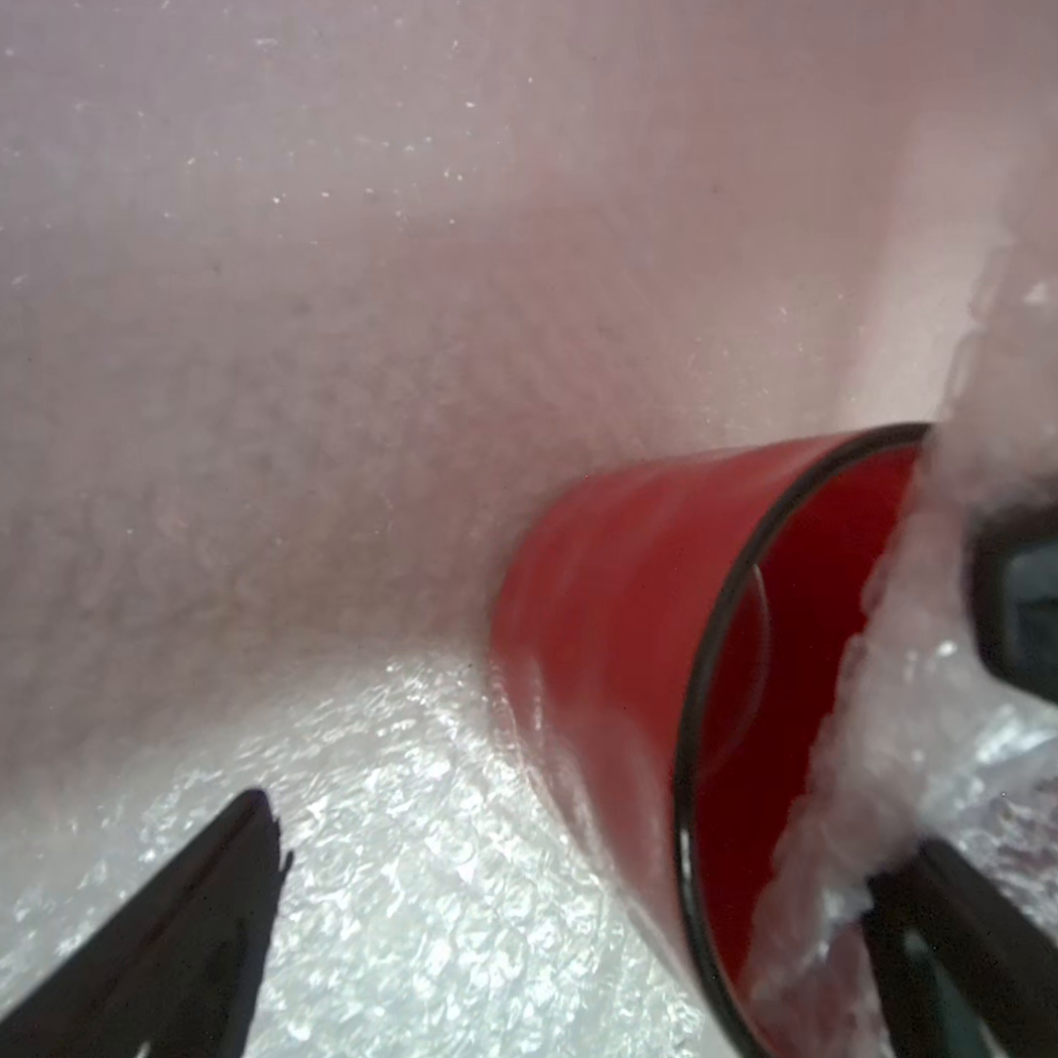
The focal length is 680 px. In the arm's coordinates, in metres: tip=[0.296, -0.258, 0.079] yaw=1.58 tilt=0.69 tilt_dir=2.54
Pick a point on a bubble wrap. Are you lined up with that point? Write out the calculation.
Bubble wrap: at (176, 275)
Going straight down, the gripper lands at: (436, 712)
Offset right in the image: about -0.054 m
Offset up in the image: about 0.086 m
Image right, in the arm's axes = (cos(yaw), sin(yaw)) = (cos(1.58), sin(1.58)) = (-0.009, 1.000)
Image up, in the arm's axes = (-sin(yaw), cos(yaw)) = (-1.000, -0.009)
Move = offset right * image right + offset up * image up = -0.054 * (-0.009, 1.000) + 0.086 * (-1.000, -0.009) = (-0.086, -0.055) m
New position = tip + move = (0.296, -0.258) + (-0.086, -0.055) = (0.210, -0.313) m
Distance to move = sqrt((-0.086)^2 + (-0.055)^2) = 0.102 m
Lined up (within 0.02 m)? 0.102 >= 0.02, so no
